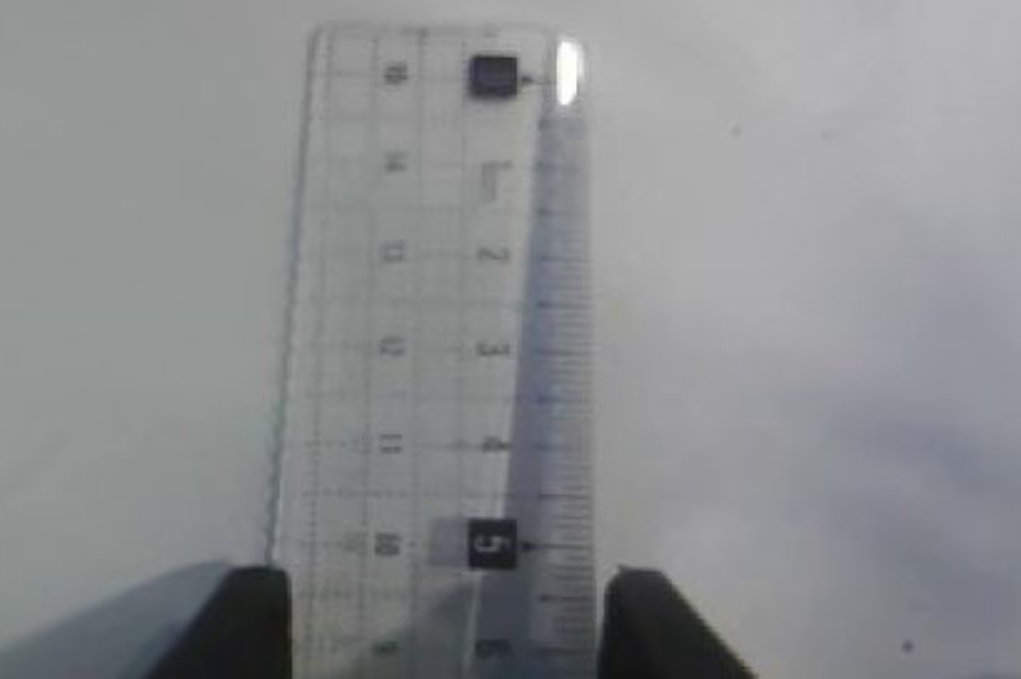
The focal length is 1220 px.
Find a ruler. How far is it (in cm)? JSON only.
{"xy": [435, 465], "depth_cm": 12.8}
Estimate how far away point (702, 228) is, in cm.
13.7
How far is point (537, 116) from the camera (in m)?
0.135
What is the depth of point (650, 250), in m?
0.135
